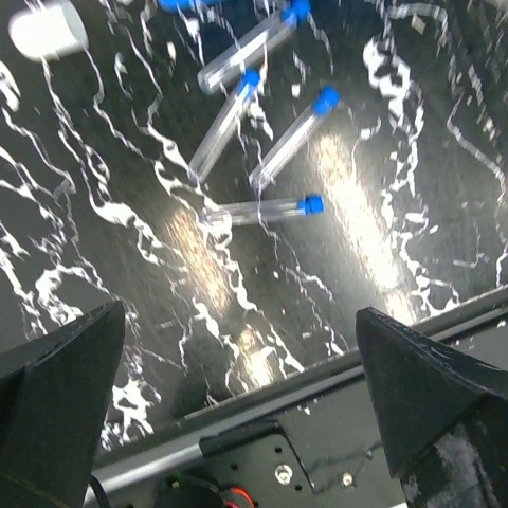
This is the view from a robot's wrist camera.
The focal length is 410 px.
Query: Does dragging the small white cap near column 49, row 32 leftward take it away from the middle of the image?
Result: yes
Query: Sweeping your eyes across this photo in one direction, from which side, right or left, should you start so that the blue-capped tube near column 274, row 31 is seen before the small white cap near column 49, row 32?
Result: right
